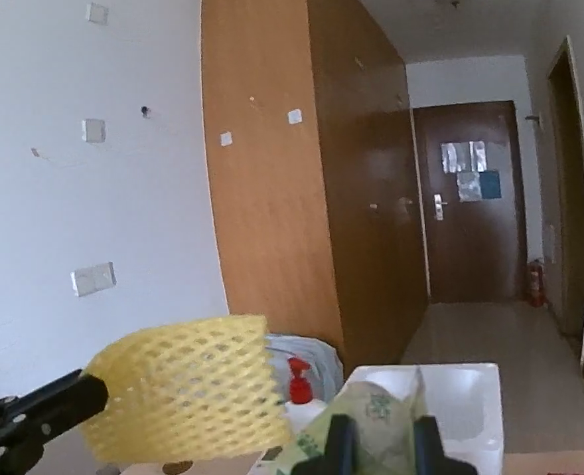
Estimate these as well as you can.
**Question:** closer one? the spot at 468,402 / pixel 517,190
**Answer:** spot at 468,402

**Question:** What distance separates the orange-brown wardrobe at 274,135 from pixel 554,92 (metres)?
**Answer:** 1.96

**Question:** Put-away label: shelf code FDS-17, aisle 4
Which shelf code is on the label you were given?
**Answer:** The shelf code is FDS-17.

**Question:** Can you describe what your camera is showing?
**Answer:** A yellow mesh item is held up in front of a room with a tall brown wardrobe, a white container, a bottle with a red pump top, and a dark door at the end of a hallway.

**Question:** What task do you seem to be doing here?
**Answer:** Handling a yellow mesh item

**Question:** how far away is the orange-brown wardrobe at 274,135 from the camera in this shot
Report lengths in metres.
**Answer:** 1.77

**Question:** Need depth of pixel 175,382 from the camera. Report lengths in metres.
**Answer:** 0.18

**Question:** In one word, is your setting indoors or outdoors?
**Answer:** Indoors

